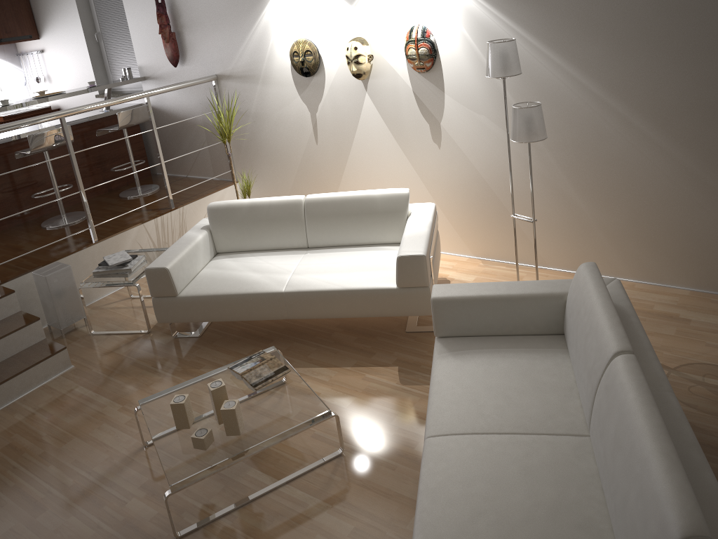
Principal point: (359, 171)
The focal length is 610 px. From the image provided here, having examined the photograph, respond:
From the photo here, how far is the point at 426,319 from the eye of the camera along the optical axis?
390cm

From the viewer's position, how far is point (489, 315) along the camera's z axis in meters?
2.91

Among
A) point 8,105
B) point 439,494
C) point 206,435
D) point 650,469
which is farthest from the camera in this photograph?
point 8,105

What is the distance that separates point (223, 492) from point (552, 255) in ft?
8.65

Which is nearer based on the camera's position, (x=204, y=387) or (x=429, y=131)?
(x=204, y=387)

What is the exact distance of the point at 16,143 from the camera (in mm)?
5529

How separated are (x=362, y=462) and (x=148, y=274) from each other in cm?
182

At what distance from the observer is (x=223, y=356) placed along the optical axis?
3798 millimetres

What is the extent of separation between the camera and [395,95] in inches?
183

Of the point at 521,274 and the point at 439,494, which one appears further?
the point at 521,274

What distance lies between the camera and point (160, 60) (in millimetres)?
6125

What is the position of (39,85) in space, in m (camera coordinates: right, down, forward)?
(-3.98, -1.07, 7.65)

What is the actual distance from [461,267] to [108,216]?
3.13 meters

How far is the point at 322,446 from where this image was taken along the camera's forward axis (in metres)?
2.92

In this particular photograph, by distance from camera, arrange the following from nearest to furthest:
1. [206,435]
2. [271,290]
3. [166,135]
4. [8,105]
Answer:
[206,435] < [271,290] < [8,105] < [166,135]

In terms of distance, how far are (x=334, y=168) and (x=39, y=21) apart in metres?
4.42

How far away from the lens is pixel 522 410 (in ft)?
7.78

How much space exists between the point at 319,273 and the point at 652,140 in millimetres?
2171

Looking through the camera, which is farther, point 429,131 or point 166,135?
point 166,135

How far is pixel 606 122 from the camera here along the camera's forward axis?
3800 millimetres

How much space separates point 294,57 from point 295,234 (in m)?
1.63

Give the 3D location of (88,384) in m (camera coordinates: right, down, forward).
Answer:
(-1.63, 1.29, 3.70)

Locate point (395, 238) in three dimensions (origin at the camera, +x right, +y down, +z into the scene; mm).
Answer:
(242, 454, 4116)
